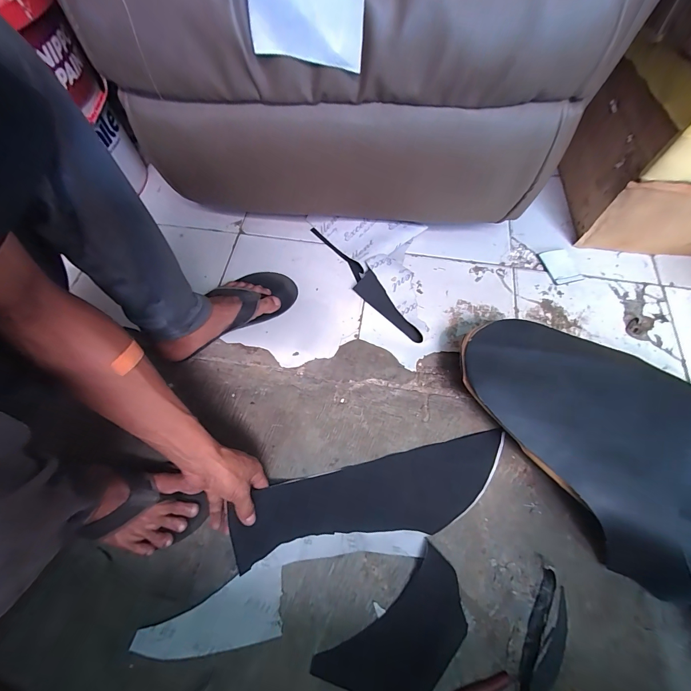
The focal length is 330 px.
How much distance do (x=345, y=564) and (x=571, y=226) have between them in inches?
32.70

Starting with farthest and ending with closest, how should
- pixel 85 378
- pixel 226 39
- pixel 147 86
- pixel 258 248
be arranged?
1. pixel 258 248
2. pixel 147 86
3. pixel 226 39
4. pixel 85 378

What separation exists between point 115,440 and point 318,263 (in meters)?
0.49

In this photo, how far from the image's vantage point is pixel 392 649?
1.396 feet

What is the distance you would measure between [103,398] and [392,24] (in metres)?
0.55

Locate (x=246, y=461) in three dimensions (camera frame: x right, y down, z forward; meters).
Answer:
(-0.136, 0.161, 0.452)

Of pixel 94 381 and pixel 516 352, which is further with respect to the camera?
pixel 516 352

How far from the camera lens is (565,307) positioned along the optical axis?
0.65 meters

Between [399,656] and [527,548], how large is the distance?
0.23 m

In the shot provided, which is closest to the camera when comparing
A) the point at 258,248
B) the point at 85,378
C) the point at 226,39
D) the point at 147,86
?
the point at 85,378

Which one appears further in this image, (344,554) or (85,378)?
(344,554)

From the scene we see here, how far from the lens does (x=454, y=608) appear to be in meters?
0.44

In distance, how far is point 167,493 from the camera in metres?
0.48

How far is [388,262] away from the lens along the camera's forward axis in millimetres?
650

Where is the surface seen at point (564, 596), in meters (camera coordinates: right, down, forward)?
(0.308, 0.353, 0.460)

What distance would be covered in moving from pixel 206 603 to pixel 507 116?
805 millimetres

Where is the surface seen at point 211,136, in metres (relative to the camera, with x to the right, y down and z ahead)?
(-0.215, -0.337, 0.527)

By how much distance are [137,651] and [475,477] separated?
0.52m

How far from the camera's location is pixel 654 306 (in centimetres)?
65.4

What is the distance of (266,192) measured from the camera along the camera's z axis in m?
0.66

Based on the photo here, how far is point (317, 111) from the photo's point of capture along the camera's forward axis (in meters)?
0.48

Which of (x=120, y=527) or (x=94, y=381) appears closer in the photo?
(x=94, y=381)

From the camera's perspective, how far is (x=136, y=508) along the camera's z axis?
462 mm
